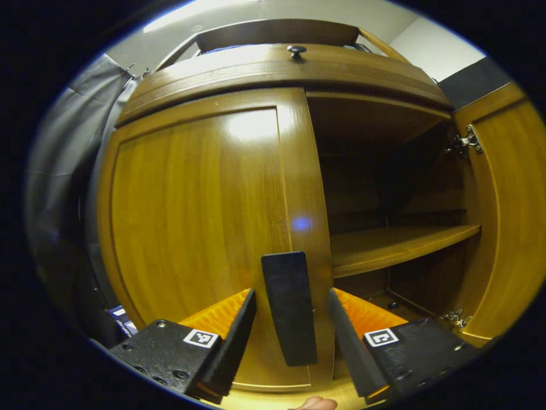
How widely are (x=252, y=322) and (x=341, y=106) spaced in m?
0.273

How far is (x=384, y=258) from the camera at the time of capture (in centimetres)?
14.6

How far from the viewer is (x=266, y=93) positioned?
15.6 centimetres

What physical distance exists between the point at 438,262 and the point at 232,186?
407mm

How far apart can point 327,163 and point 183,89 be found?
0.417 meters

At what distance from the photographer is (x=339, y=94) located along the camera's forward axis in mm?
164

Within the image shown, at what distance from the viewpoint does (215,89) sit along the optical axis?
15.6cm

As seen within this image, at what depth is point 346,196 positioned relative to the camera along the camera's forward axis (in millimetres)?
474

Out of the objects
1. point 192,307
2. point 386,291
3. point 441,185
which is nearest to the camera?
point 192,307

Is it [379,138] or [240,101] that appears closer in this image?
[240,101]

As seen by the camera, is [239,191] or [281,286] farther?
[239,191]

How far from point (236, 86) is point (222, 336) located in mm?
240

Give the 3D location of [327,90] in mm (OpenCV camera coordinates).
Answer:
(59, -151, 163)

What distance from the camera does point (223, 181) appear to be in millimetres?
148

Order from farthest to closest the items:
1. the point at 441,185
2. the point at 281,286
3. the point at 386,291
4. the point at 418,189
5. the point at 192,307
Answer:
the point at 386,291 > the point at 418,189 > the point at 441,185 > the point at 192,307 > the point at 281,286

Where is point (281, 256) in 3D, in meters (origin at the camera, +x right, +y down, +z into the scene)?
(0.005, 0.037, 0.110)

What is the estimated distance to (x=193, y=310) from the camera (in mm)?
136

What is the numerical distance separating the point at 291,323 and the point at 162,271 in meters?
0.127

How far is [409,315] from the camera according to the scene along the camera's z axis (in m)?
0.279

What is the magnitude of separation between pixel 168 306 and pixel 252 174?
0.567ft

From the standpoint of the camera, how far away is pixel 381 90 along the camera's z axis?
0.153 meters

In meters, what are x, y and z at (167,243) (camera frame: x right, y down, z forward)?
(-0.098, 0.039, 0.144)
